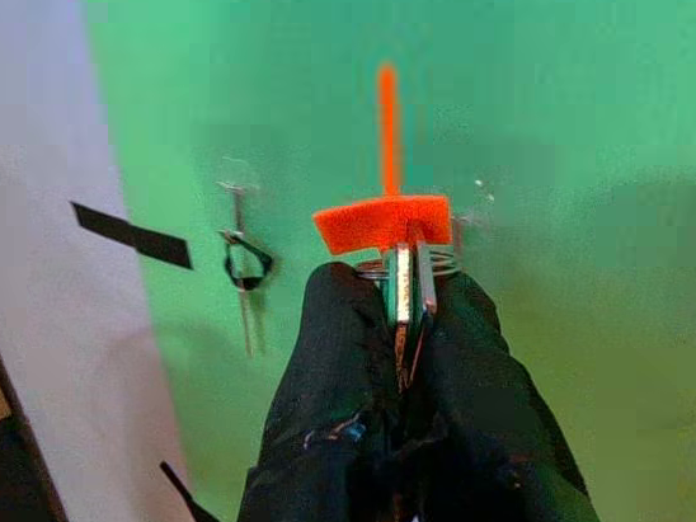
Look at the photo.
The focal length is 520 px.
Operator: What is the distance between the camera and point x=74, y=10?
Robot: Point x=74, y=10 sits about 22 cm away.
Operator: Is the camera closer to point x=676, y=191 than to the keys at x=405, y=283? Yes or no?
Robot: No
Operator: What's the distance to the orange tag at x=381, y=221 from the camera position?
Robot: Looks like 10 cm.
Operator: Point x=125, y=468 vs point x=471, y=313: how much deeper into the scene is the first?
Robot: by 36 cm
